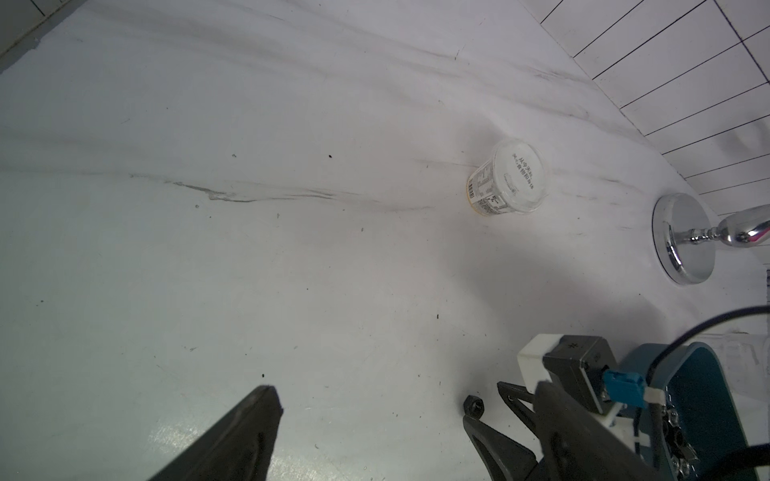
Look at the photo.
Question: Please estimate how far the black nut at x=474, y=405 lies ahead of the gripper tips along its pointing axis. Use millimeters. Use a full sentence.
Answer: The axial distance from the jaws to the black nut at x=474, y=405 is 108 millimeters.

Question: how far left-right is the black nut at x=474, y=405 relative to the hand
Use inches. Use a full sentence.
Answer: Measured left/right from the fingertips, the black nut at x=474, y=405 sits 3.0 inches right.

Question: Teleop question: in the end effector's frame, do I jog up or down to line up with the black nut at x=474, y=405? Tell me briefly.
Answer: It's down in the gripper's frame.

